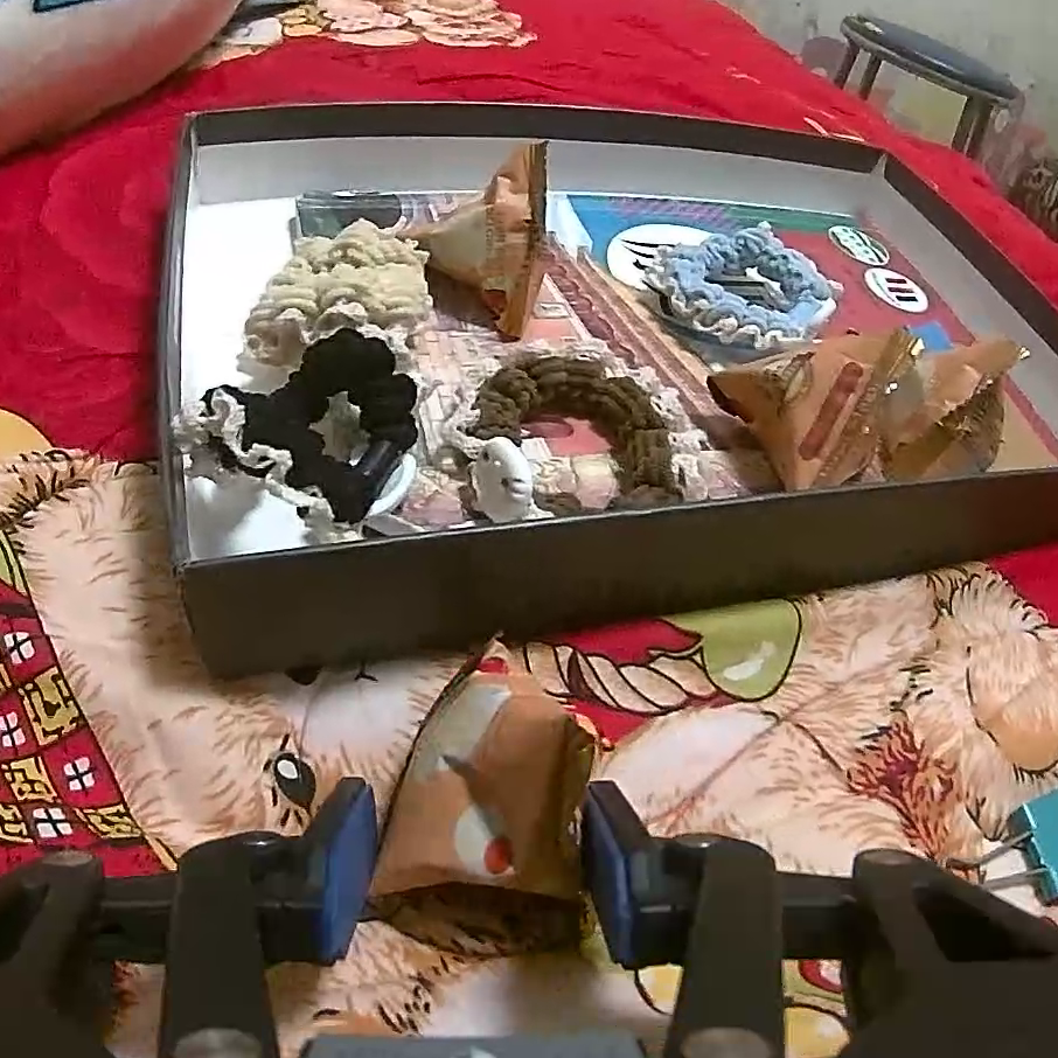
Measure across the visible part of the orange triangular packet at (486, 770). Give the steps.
Physical size ≈ 3.7 cm
Endpoints: (476, 887), (495, 672)
Size in the image = √((495 - 476)² + (887 - 672)²) = 216 px
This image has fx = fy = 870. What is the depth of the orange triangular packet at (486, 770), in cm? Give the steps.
Distance from the camera = focal length · physical size / size in the image = 870 · 3.7 / 216 = 14.9 cm
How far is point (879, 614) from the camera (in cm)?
21.6
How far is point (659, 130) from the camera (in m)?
0.329
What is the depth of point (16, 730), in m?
0.169
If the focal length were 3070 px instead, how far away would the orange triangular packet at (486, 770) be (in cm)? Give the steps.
Distance from the camera = focal length · physical size / size in the image = 3070 · 3.7 / 216 = 52.6 cm
